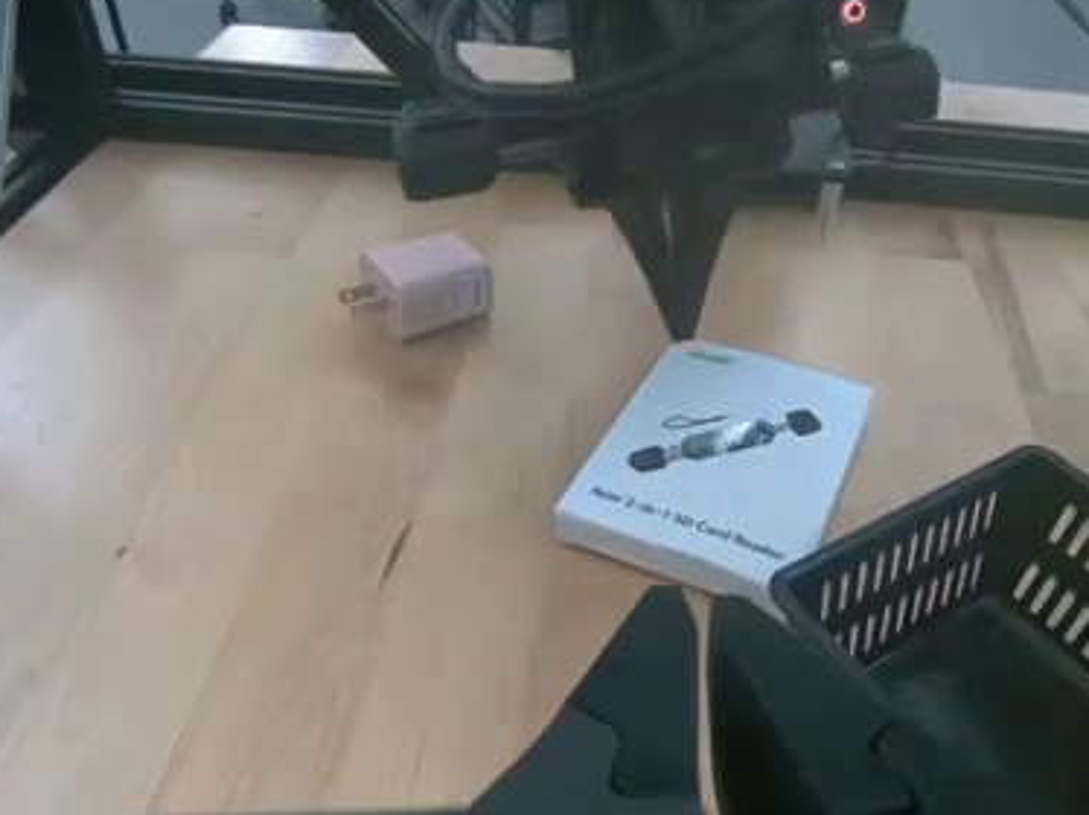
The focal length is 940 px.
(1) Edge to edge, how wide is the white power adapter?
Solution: ~1.6 inches
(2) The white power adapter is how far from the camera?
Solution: ~15.3 inches
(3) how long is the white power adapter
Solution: ~2.5 inches
